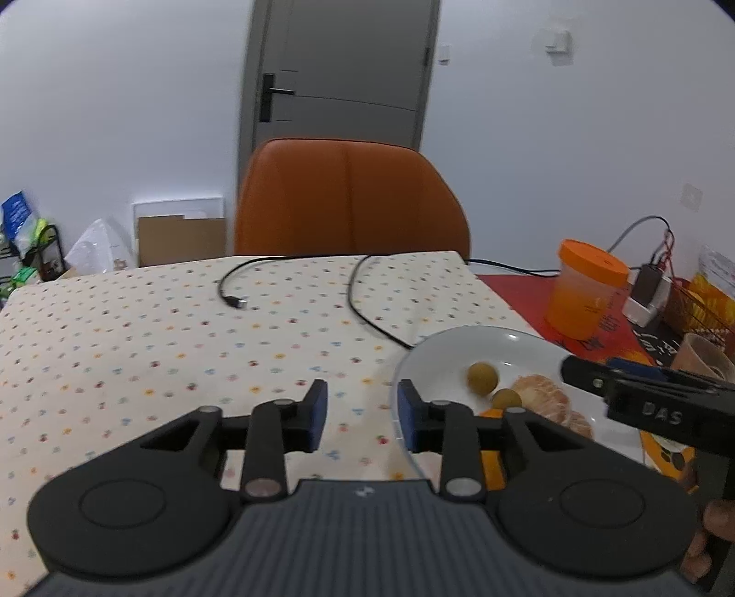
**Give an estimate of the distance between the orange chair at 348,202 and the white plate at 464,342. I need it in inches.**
They're about 15.9 in apart.

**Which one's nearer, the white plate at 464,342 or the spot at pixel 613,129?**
The white plate at 464,342 is the nearer one.

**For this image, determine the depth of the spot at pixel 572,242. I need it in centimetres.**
Close to 37.4 cm.

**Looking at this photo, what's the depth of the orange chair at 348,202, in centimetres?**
59.6 cm.

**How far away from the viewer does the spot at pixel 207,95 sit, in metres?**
Somewhere near 1.141 m.

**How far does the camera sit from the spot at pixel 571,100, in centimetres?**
Approximately 70.4 cm.

